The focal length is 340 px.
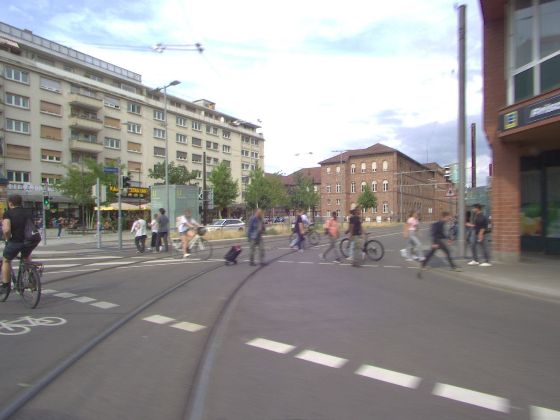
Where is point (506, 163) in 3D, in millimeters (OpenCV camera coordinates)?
(6940, -1378, 10254)

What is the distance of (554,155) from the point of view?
37.7 ft

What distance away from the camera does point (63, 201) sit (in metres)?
43.9

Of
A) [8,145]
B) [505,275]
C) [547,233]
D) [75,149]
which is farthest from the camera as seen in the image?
[75,149]

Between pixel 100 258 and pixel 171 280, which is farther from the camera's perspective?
pixel 100 258

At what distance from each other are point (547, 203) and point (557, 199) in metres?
0.33

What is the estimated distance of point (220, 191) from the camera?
39234mm

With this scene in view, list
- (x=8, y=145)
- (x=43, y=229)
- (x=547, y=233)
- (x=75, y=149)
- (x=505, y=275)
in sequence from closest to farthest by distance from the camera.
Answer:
(x=43, y=229) < (x=505, y=275) < (x=547, y=233) < (x=8, y=145) < (x=75, y=149)

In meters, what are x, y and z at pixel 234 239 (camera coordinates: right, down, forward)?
(-2.97, 1.86, 22.73)

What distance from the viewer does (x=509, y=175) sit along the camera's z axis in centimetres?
1020

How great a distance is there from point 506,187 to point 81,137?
161 ft

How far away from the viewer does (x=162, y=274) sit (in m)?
9.38

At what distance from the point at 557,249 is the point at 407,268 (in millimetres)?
5727

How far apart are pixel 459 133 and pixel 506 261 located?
4336 millimetres

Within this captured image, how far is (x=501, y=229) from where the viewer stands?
1042 centimetres

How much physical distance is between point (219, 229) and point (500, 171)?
58.3 ft

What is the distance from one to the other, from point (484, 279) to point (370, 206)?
6416 cm

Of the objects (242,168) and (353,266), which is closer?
(353,266)

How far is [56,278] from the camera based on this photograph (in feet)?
29.4

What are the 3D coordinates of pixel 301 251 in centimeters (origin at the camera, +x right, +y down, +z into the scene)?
(96, 178, 1520)

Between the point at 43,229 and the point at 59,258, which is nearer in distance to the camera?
the point at 43,229

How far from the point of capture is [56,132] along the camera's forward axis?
1714 inches

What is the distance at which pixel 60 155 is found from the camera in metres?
43.8
